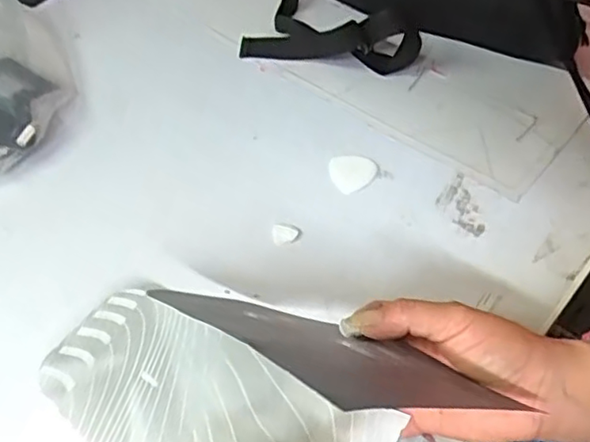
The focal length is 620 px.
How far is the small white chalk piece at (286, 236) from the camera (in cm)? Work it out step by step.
Edges: (271, 233), (301, 233)
Physical size ≈ 2.5 cm
Size in pixels = 301 − 271 = 30 px
Depth = focal length × physical size ÷ size in pixels = 620 × 2.5 ÷ 30 = 51.7 cm
